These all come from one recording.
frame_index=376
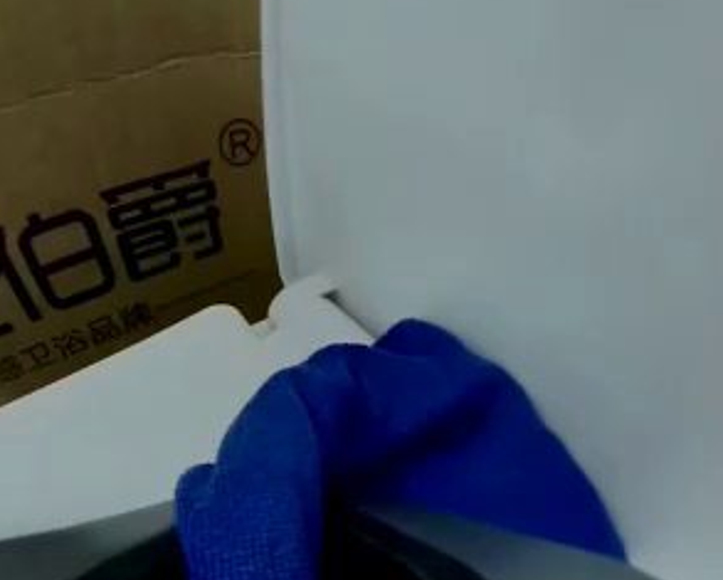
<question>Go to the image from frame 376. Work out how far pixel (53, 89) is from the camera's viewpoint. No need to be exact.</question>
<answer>Approximately 15 centimeters</answer>
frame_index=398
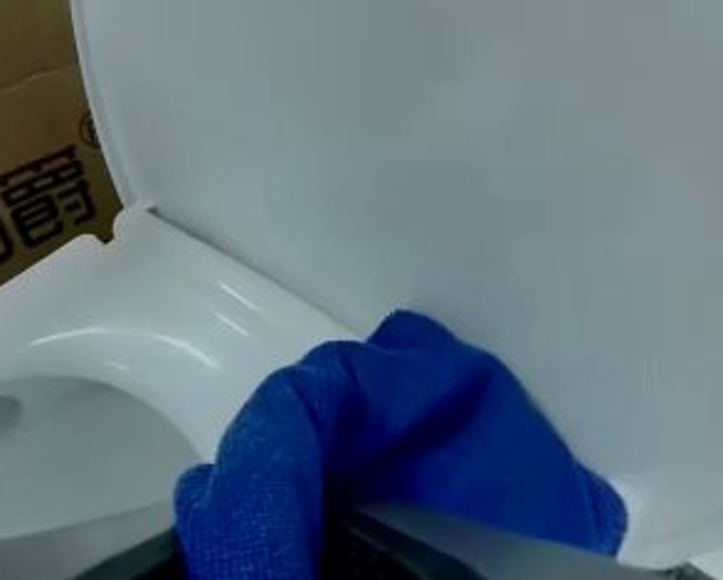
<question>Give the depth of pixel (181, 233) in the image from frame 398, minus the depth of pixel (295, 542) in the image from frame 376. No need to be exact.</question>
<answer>14 centimeters</answer>
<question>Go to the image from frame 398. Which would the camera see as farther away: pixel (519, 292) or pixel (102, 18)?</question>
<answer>Pixel (102, 18)</answer>
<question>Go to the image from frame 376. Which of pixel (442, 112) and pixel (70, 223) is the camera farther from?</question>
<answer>Pixel (70, 223)</answer>
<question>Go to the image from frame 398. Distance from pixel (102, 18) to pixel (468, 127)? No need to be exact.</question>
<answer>Approximately 21 centimeters</answer>
